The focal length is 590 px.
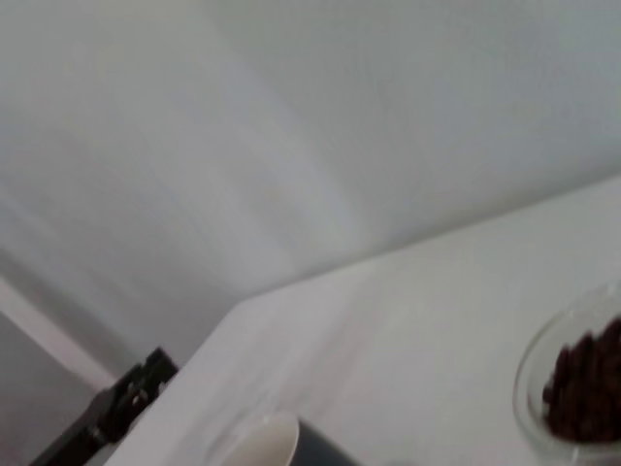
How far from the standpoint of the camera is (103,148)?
81.1cm

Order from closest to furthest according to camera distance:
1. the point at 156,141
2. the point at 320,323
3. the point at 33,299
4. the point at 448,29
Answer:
1. the point at 448,29
2. the point at 320,323
3. the point at 156,141
4. the point at 33,299

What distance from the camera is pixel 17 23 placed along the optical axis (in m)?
0.70

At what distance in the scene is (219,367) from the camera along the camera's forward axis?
0.78 meters

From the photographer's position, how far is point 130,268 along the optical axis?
1035 mm

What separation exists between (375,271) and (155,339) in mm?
716

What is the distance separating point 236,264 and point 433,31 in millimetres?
499

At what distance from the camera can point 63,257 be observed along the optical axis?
114.0cm

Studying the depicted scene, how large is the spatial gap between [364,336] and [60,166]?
0.59 metres

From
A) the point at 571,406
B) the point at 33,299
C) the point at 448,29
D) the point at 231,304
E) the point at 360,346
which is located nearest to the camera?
the point at 571,406

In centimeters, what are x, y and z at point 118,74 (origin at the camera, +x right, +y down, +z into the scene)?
(-23.0, -18.6, 68.7)

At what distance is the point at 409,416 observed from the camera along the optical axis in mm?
410

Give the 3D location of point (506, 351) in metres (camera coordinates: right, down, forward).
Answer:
(0.124, 0.077, 0.389)

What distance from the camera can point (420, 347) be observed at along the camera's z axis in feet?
1.53

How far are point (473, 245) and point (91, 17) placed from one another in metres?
0.47

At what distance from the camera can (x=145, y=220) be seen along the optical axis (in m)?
0.90

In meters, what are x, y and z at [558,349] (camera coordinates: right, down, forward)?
(0.105, 0.050, 0.258)

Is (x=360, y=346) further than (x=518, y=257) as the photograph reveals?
Yes

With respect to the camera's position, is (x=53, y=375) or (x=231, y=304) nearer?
(x=231, y=304)

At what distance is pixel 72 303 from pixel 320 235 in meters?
0.81

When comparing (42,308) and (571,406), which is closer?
(571,406)

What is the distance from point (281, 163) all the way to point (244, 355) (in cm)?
25.2

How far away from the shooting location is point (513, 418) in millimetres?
341
